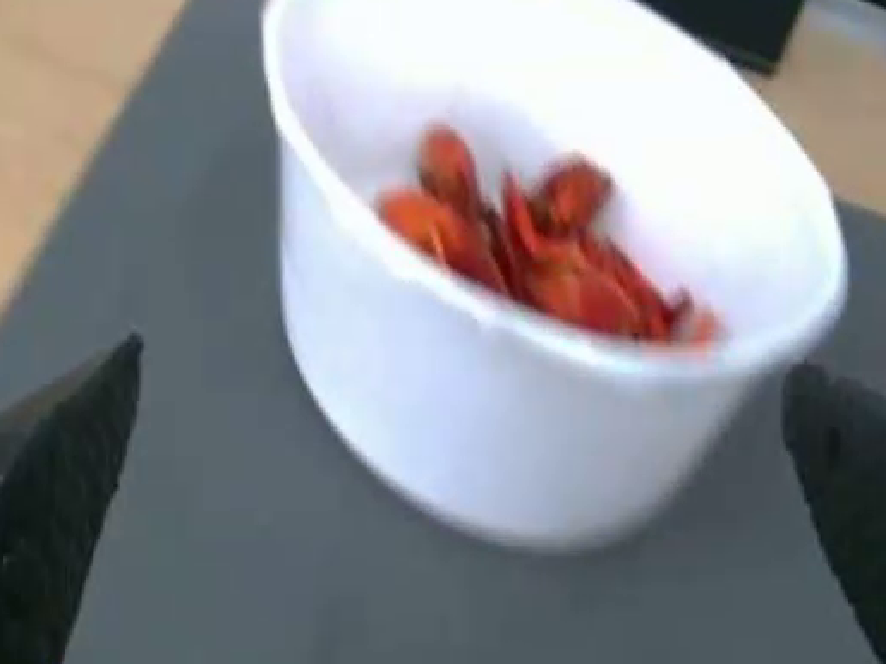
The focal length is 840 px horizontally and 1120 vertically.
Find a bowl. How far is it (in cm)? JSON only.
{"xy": [500, 422], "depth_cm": 27.0}
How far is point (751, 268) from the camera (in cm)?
34.8
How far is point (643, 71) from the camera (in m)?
0.396
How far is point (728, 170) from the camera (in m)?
0.371
